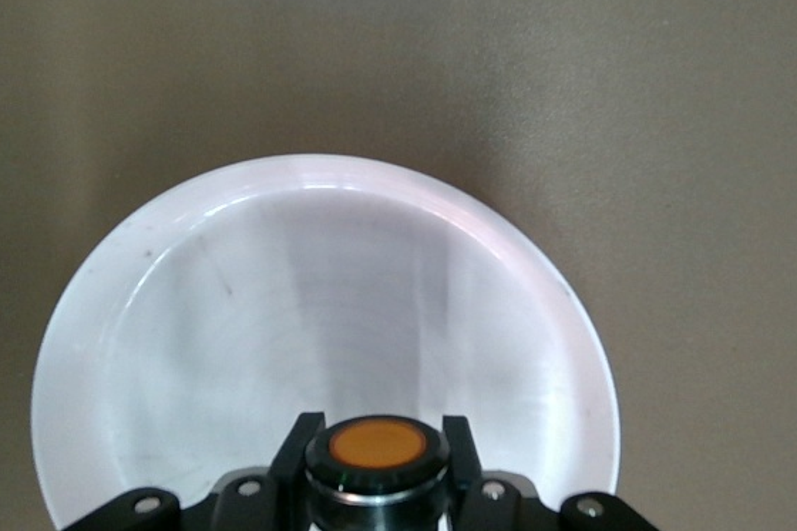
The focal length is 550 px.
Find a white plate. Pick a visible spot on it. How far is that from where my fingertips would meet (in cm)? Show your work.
Where the fingertips would meet: pixel (387, 449), depth ≈ 16.4 cm
White plate: pixel (279, 288), depth ≈ 17.3 cm
Ahead = object depth - fingertip depth = 17.3 - 16.4 = 0.9 cm
Right of the fingertips ≈ -3.4 cm
Down from the fingertips ≈ -4.7 cm
Straight-line distance = √(ahead² + right² + down²) = √(0.9² + (-3.4)² + (-4.7)²) = 5.9 cm
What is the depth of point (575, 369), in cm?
17.1
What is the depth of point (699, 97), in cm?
16.9
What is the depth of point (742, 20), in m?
0.165
